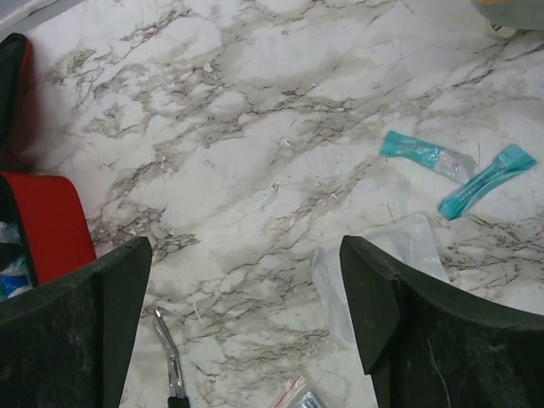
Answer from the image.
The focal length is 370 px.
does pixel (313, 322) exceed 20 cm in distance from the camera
Yes
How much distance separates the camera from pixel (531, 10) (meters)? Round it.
Pixel (531, 10) sits about 0.22 m away.
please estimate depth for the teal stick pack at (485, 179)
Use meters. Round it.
I'd say 0.29 m.
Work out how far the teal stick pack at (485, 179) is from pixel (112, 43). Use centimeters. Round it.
Looks like 43 cm.
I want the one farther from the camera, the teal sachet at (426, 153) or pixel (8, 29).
That would be pixel (8, 29).
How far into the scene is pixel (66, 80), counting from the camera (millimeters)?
It's about 473 mm away.
